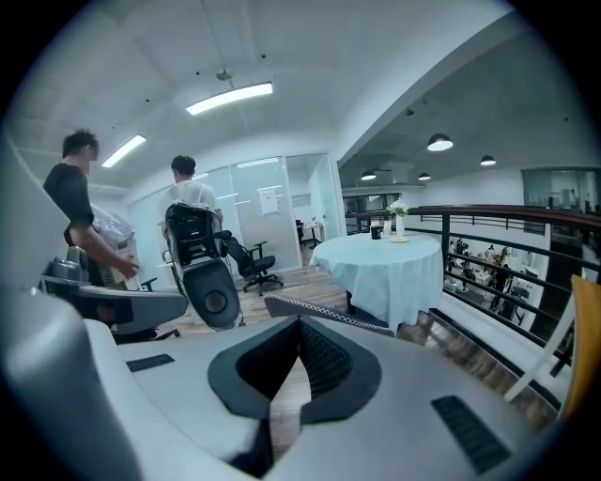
(1) how far is the spot at pixel (x=223, y=170) from the spot at pixel (x=256, y=131) in real life
(in feet) Digits only.
Solution: 3.4
(2) how far away is the spot at pixel (x=225, y=201) from the camera in this shot
(in feet) Digits only.
Solution: 8.3
(3) In three-dimensional space, how far apart are the spot at pixel (x=249, y=183) and the spot at pixel (x=225, y=201) (feet)? Digits only.
Solution: 1.9
(4) In this picture, how far from the camera is the spot at pixel (x=256, y=131) (feet)? Digits only.
Solution: 7.6
(5) What's the distance to the spot at pixel (x=286, y=234) from the camera position (feet)? Digits only.
Solution: 9.2
(6) what is distance between the spot at pixel (x=350, y=156) and the spot at pixel (x=286, y=234)
(in feet) Digits only.
Solution: 6.6
(7) Estimate depth: the spot at pixel (x=223, y=170). (in feet) Digits only.
Solution: 7.9
